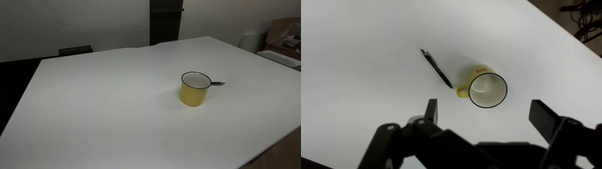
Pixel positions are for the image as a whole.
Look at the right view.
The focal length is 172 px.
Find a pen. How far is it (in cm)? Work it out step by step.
Position in the image: (437, 69)
Edge pixels: (422, 49), (452, 88)
Size in the image = √((452 − 422)² + (88 − 49)²) = 49 px
Actual size ≈ 14.1 cm
Depth = focal length × actual size ÷ size in the image = 172 × 14.1 ÷ 49 = 49.5 cm
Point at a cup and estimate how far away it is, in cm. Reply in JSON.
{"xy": [474, 74], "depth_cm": 43.7}
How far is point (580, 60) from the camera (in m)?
0.49
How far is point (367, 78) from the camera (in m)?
0.50
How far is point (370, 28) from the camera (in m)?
0.45
